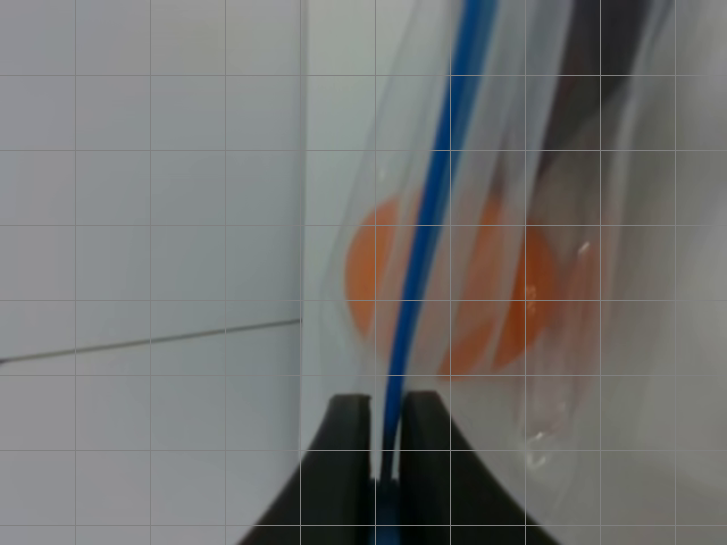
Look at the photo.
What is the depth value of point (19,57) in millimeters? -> Around 416mm.
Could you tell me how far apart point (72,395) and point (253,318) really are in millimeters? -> Close to 130mm.
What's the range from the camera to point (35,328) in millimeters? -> That's 473mm.
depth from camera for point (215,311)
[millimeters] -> I'd say 492mm.
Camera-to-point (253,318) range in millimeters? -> Estimated at 499mm.
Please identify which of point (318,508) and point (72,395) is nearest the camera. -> point (318,508)
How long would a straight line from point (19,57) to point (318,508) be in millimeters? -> Around 419mm.
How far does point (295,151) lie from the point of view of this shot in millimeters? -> 464mm, roughly.
